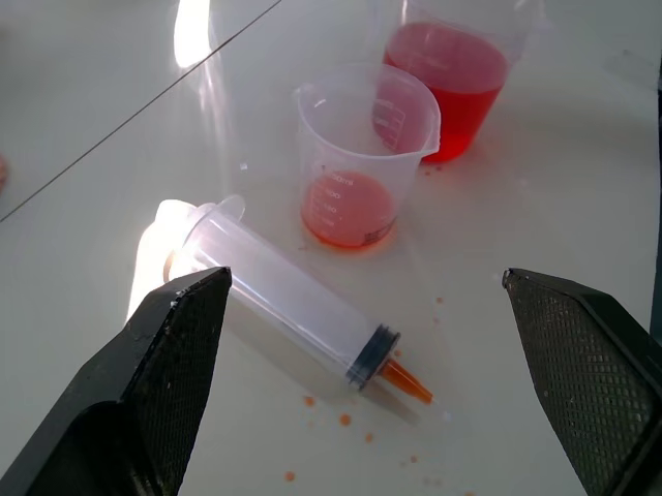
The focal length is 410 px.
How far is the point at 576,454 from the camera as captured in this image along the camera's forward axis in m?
0.073

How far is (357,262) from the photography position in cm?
26.3

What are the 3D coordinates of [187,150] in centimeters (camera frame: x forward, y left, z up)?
(30.8, 10.9, 7.7)

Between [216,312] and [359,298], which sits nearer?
[216,312]

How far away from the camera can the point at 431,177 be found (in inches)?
12.18

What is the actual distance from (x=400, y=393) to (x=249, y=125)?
0.234m

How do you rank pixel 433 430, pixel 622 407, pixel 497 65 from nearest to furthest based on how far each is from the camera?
pixel 622 407 → pixel 433 430 → pixel 497 65

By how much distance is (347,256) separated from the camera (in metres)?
0.265

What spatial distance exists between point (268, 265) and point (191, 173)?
0.111 metres

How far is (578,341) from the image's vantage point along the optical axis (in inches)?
2.89

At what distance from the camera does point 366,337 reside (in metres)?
0.205

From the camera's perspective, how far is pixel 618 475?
6.4 cm

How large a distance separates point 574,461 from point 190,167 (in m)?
0.286

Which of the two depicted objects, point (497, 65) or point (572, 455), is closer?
point (572, 455)

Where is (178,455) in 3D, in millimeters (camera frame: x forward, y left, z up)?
(70, 26, -35)

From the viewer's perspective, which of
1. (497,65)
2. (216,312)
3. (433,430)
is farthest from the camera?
(497,65)

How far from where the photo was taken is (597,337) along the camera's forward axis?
0.225 ft

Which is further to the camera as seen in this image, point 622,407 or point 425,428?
point 425,428

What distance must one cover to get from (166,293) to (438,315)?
0.194m

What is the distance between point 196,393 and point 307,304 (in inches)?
5.57

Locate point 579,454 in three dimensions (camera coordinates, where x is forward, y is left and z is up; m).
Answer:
(0.072, -0.044, -0.036)

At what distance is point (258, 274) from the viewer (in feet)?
0.756
